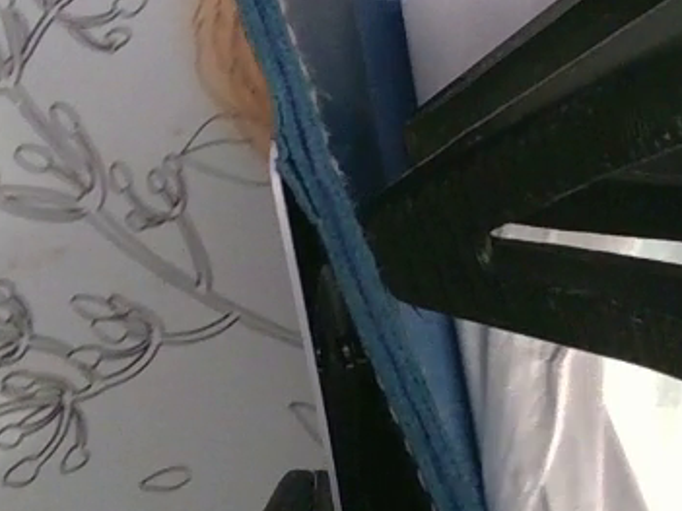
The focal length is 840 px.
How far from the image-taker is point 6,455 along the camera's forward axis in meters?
0.11

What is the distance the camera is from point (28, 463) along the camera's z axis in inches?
4.27

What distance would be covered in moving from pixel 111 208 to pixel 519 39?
60 millimetres

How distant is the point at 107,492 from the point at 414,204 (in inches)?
2.23

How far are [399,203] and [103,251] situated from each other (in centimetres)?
4.2

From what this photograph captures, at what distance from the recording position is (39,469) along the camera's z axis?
0.11 m

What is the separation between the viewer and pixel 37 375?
0.11 metres

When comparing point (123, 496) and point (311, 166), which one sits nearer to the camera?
point (311, 166)

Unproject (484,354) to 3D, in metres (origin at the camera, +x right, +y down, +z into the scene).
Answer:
(0.021, 0.015, 0.128)

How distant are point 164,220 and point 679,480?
86 mm

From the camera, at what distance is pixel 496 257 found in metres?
0.10

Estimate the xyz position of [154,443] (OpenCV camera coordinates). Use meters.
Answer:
(-0.026, 0.026, 0.117)

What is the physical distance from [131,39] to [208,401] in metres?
0.05

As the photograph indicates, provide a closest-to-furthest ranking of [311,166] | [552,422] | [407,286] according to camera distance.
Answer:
[311,166] → [407,286] → [552,422]

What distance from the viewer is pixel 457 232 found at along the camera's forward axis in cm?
9.8

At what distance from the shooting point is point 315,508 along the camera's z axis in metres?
0.08

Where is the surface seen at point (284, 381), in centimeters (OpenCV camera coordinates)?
(-0.9, 1.9, 12.7)

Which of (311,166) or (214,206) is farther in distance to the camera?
(214,206)

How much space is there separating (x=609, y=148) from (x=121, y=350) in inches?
2.72

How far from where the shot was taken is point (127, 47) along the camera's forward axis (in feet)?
0.38

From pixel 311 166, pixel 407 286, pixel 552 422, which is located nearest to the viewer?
pixel 311 166

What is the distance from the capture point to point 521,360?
0.412ft

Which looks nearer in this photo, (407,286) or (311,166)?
(311,166)
